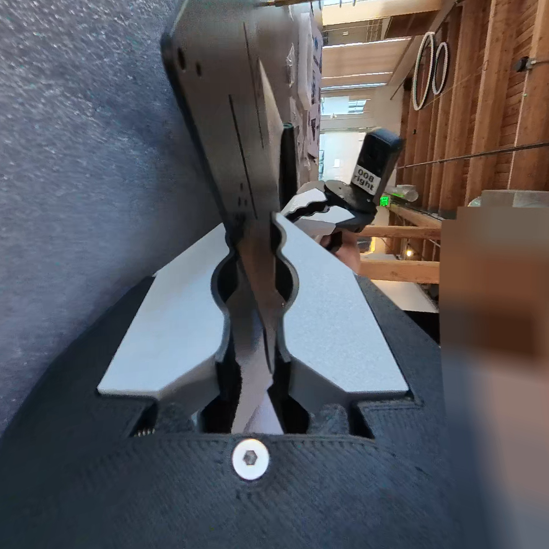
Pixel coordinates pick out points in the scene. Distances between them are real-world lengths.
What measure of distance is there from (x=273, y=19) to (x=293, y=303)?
313 mm

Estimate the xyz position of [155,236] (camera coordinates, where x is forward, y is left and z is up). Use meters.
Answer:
(0.102, 0.041, 0.014)

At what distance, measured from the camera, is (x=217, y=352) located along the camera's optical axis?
7.3 cm

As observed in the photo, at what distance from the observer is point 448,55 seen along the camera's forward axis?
381.5 centimetres

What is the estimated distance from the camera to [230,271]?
10.4 cm

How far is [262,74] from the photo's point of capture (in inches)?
8.94

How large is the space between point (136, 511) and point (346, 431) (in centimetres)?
3.7

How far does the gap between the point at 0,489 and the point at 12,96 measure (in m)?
0.07

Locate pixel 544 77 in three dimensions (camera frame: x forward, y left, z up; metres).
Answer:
(3.269, -2.896, 2.144)

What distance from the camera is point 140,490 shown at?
1.94 inches

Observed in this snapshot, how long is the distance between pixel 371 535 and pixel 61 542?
0.04 m

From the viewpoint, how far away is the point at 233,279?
0.357 ft

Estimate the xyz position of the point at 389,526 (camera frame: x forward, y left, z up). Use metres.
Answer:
(0.048, -0.016, -0.035)

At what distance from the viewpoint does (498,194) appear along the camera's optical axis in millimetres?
3200

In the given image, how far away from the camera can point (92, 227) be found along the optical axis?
0.07m

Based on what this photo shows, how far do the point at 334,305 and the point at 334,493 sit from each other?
4.4 cm

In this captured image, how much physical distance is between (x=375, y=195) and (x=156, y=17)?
0.36 m

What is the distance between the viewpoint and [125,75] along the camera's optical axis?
7.9 centimetres
